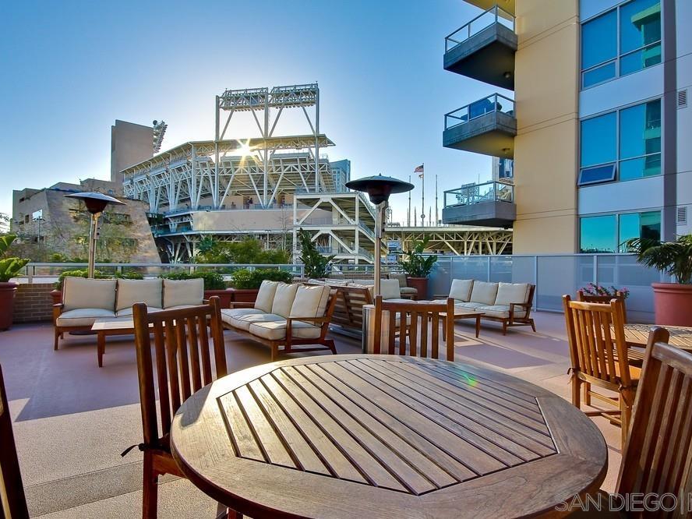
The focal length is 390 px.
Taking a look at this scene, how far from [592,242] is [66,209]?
27.3 m

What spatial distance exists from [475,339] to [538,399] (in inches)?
200

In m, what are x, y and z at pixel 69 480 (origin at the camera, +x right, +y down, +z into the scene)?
(-1.52, 1.21, 2.17)

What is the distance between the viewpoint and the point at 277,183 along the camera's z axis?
37.8 m

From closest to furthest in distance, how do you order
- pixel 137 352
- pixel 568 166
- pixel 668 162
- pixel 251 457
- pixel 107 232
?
pixel 251 457
pixel 137 352
pixel 668 162
pixel 568 166
pixel 107 232

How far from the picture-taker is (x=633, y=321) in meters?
8.03

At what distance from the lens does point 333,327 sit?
22.8ft

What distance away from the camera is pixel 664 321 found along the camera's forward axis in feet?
20.4

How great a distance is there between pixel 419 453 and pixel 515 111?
514 inches

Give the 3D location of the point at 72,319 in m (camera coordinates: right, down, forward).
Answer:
(-3.70, 0.82, 5.35)

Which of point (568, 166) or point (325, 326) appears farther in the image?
point (568, 166)

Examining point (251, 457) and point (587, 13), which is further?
point (587, 13)

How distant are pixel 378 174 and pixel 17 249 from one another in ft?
54.7

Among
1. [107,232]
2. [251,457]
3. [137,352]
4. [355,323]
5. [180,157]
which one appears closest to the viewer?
[251,457]

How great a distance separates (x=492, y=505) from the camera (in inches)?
32.4

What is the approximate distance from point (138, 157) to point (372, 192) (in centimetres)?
5367

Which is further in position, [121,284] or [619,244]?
[619,244]

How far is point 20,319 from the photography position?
7.24m

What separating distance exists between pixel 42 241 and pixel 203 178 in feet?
72.1

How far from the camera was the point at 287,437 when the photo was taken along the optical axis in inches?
44.0

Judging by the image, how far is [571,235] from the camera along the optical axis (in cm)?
1028

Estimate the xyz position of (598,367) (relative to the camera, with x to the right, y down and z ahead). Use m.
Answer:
(1.74, 0.74, 2.65)

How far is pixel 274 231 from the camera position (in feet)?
110
